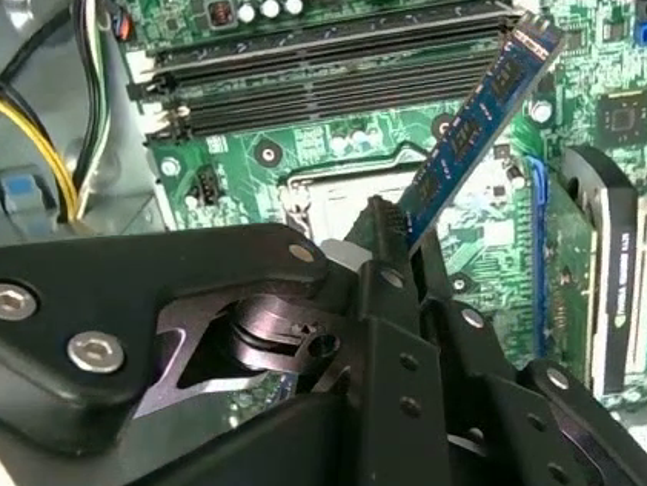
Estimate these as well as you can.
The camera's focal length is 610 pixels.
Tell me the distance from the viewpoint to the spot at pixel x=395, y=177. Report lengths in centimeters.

25.9

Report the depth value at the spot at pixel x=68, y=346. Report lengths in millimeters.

73

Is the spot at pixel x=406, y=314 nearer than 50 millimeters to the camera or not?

no

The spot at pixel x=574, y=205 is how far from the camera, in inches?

8.3

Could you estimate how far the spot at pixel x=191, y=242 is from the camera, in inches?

4.1

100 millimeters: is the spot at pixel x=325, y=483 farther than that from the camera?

no

